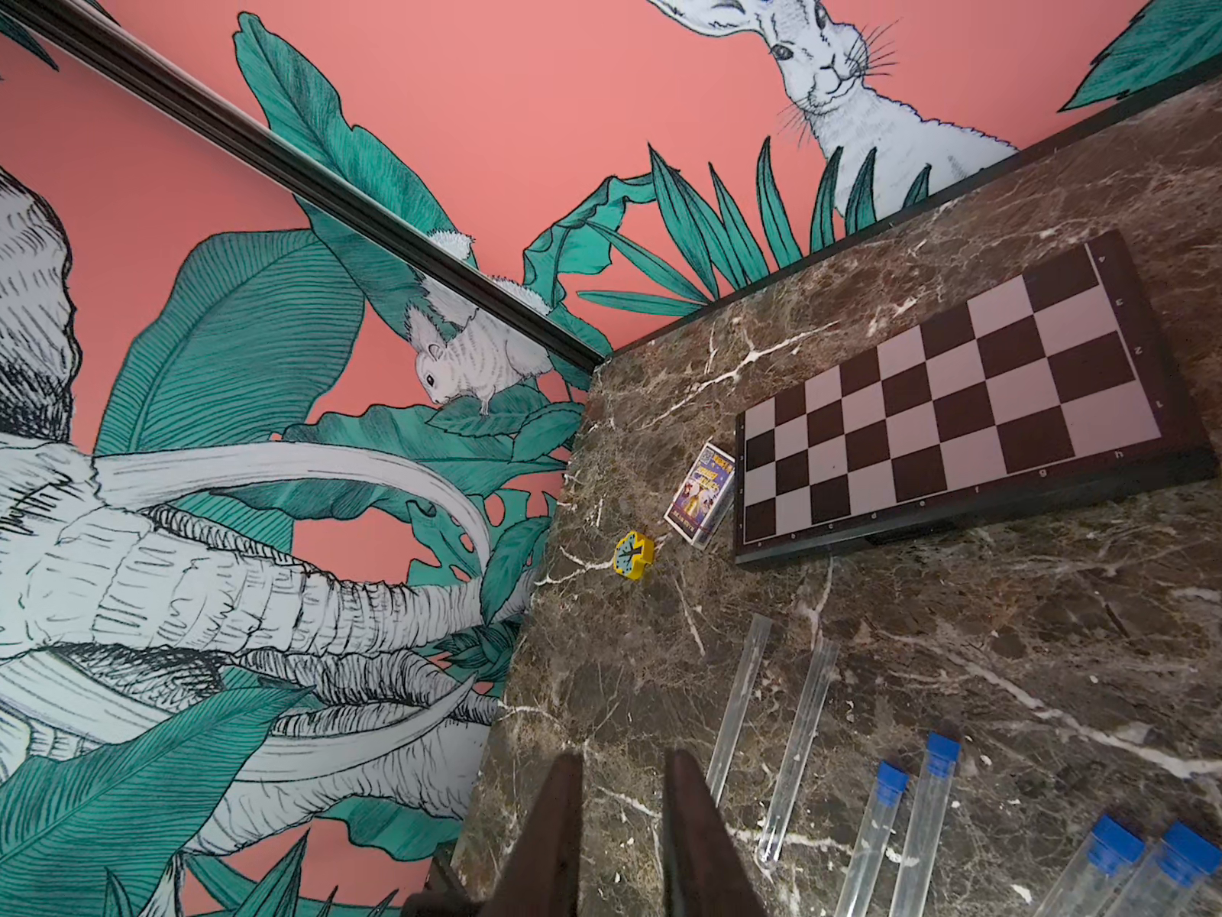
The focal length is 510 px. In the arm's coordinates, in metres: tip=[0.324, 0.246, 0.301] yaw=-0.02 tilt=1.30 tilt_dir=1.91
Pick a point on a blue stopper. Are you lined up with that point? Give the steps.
Blue stopper: pixel (1117, 848)
Going straight down, the gripper lands at: (1103, 853)
Offset right in the image ≈ 0.006 m
Offset up in the image ≈ 0.001 m
Image right, in the arm's axes = (cos(yaw), sin(yaw)) = (cos(-0.02), sin(-0.02)) = (1.000, -0.020)
Image up, in the arm's axes = (-sin(yaw), cos(yaw)) = (0.020, 1.000)
Move = offset right × image right + offset up × image up = 0.006 × (1.000, -0.020) + 0.001 × (0.020, 1.000) = (0.006, 0.001) m
Goal = tip + move = (0.324, 0.246) + (0.006, 0.001) = (0.330, 0.247) m
Distance to move = √(0.006² + 0.001²) = 0.006 m
Lined up (within 0.02 m)? 0.006 < 0.02, so yes
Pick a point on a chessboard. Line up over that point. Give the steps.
Chessboard: pixel (1020, 409)
Going straight down, the gripper lands at: (1103, 853)
Offset right in the image ≈ 0.061 m (measured in the arm's xy plane; from this camera angle, the point appears left of the landing spot)
Offset up in the image ≈ 0.198 m
Image right, in the arm's axes = (cos(yaw), sin(yaw)) = (cos(-0.02), sin(-0.02)) = (1.000, -0.020)
Image up, in the arm's axes = (-sin(yaw), cos(yaw)) = (0.020, 1.000)
Move = offset right × image right + offset up × image up = 0.061 × (1.000, -0.020) + 0.198 × (0.020, 1.000) = (0.065, 0.197) m
Goal = tip + move = (0.324, 0.246) + (0.065, 0.197) = (0.389, 0.443) m
Distance to move = √(0.065² + 0.197²) = 0.207 m
Lined up already (within 0.02 m)? 0.207 ≥ 0.02, so no
